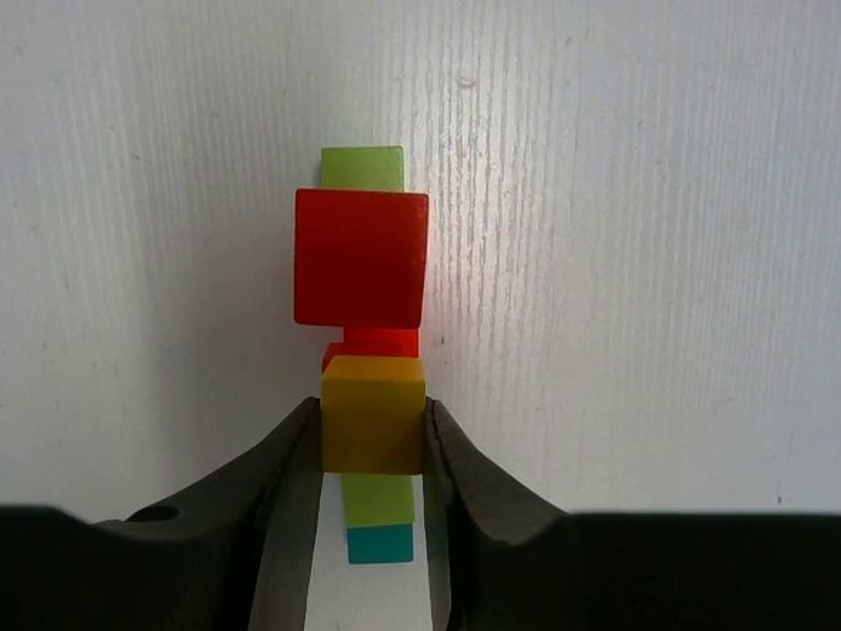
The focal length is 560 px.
the green bar at pixel (349, 167) side-to-side offset from the jaws (centimeters; positive means right) = -0.9
the teal block at pixel (374, 543) distance (gripper tips) (centimeters) = 8.4
end effector approach offset of the green bar at pixel (349, 167) (centimeters) = 6.7
the yellow cube from gripper fingertips (centimeters) = 1.8
